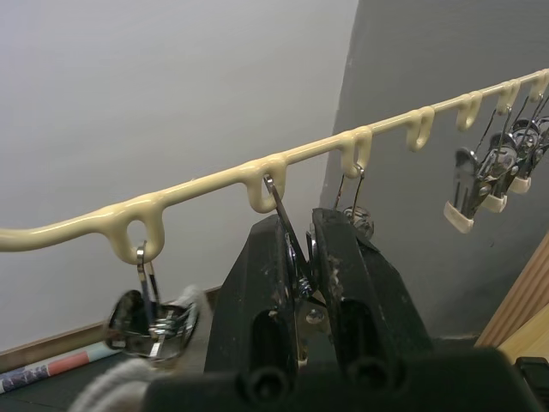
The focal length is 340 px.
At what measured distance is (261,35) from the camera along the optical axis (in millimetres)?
771

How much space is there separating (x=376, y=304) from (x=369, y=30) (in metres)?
0.892

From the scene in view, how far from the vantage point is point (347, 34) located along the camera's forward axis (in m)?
0.868

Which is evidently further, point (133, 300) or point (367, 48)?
point (367, 48)

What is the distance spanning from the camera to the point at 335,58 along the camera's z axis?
34.88 inches

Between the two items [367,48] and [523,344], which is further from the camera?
[367,48]

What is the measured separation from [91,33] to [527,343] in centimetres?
81.0

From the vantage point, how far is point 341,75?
2.996ft

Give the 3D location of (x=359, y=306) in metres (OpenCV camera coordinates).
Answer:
(0.015, 0.020, 0.064)

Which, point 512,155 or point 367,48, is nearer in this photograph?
point 512,155

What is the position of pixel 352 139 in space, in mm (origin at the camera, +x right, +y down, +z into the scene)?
(30, -26, 139)

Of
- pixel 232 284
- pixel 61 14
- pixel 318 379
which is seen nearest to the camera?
pixel 318 379

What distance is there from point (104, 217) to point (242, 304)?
0.051 m

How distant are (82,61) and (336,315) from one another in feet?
2.451

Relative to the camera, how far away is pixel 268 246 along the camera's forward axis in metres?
0.083

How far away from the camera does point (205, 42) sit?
72.5cm

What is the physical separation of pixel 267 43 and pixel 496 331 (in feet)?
2.348

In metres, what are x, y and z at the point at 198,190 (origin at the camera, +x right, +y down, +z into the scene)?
(-0.025, -0.004, 0.107)

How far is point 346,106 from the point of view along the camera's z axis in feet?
3.033

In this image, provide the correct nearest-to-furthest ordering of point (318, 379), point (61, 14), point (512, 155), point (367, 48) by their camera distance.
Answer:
point (318, 379)
point (512, 155)
point (61, 14)
point (367, 48)

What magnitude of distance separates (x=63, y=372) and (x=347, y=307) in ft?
3.528

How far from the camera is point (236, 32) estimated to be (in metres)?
0.743

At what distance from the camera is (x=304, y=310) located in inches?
3.60
